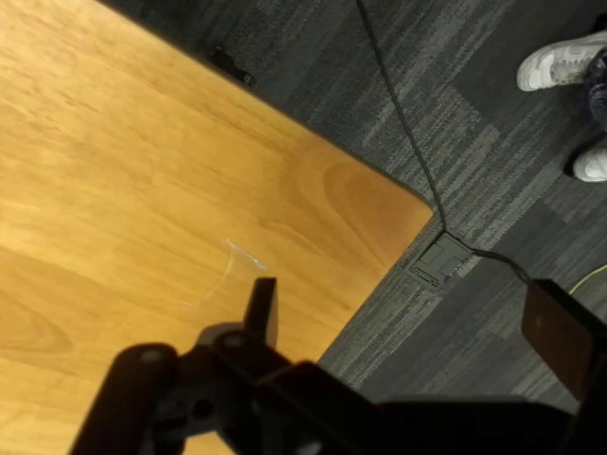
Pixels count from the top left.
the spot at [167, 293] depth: 299 millimetres
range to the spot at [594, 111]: 1166 millimetres
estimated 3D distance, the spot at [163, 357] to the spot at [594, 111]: 1351 millimetres
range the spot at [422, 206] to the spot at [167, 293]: 175 millimetres
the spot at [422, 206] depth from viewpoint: 307 millimetres
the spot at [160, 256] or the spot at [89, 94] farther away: the spot at [160, 256]
